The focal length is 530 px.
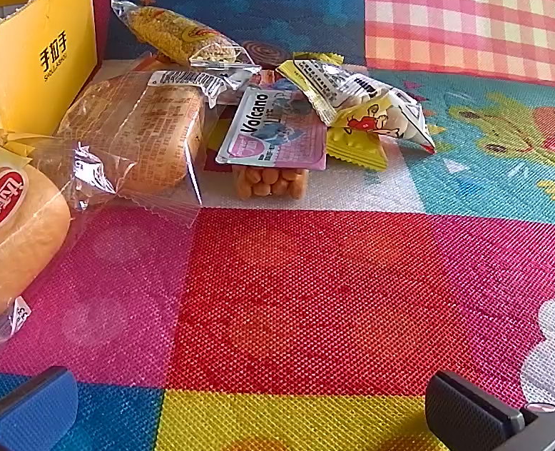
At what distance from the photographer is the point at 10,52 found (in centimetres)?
21.5

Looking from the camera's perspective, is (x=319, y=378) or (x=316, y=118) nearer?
(x=319, y=378)

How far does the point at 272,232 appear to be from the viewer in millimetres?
217

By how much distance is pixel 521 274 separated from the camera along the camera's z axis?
7.90 inches

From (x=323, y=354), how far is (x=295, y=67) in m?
0.142

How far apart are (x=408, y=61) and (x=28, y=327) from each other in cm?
32.9

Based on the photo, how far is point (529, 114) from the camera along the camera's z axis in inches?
13.33

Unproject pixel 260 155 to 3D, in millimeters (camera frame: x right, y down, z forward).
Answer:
(-7, -29, 221)

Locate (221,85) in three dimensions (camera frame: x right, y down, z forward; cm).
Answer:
(-2.8, -7.1, 26.3)

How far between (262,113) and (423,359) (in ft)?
0.478

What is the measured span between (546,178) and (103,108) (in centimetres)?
23.1

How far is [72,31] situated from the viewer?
1.010 ft

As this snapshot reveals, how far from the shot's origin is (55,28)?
0.276 metres

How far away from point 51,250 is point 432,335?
0.137m

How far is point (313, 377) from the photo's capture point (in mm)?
160

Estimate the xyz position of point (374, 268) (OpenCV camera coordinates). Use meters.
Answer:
(0.037, 0.016, 0.202)

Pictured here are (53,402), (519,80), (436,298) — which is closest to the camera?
(53,402)

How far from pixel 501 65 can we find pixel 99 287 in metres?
0.354

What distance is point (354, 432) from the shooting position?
0.144m

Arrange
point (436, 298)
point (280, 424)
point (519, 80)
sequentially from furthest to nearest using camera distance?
point (519, 80)
point (436, 298)
point (280, 424)

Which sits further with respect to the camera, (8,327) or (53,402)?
(8,327)

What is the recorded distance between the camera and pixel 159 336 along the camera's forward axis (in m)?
0.171

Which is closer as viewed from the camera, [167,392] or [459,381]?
[459,381]
